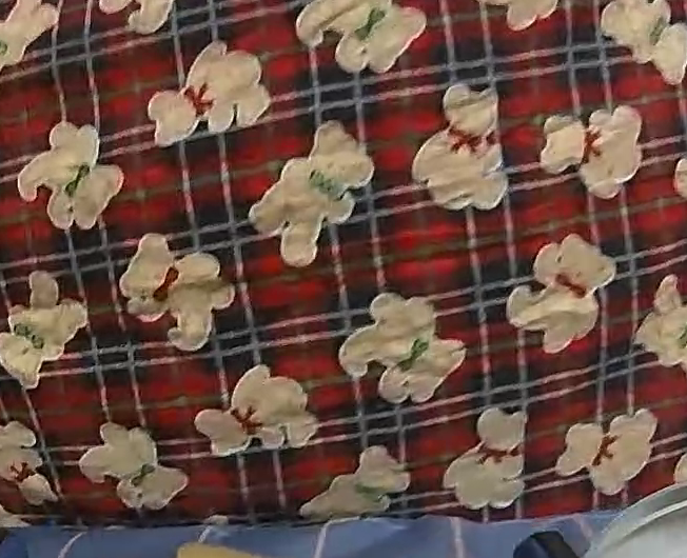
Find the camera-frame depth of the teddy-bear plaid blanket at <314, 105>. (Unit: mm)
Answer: 387mm
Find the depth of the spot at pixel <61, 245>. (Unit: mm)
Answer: 396mm
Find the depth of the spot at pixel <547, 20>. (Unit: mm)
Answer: 384mm
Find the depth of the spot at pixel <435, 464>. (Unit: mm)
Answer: 424mm
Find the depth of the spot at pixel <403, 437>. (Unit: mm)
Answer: 417mm
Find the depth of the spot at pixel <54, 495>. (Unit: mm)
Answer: 435mm
